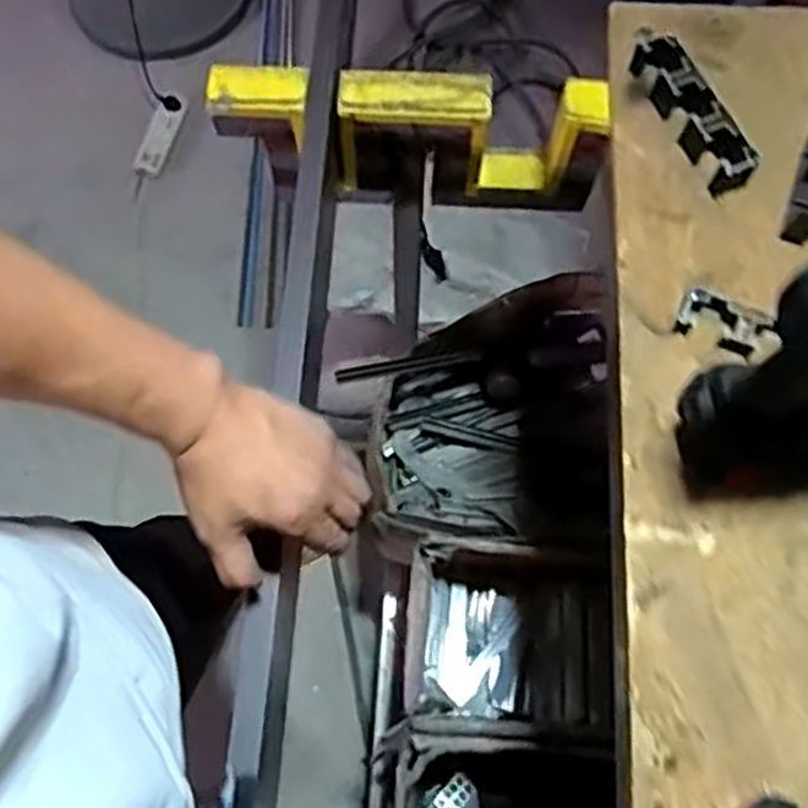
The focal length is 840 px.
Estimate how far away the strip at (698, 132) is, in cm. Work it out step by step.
Edge pixels: (638, 37), (743, 187)
Actual size: about 14.4 cm
Apparent size = sqrt((743 - 638)^2 + (187 - 37)^2) = 183 px
Distance from the camera = focal length * actual size / apparent size = 840 * 14.4 / 183 = 66.1 cm
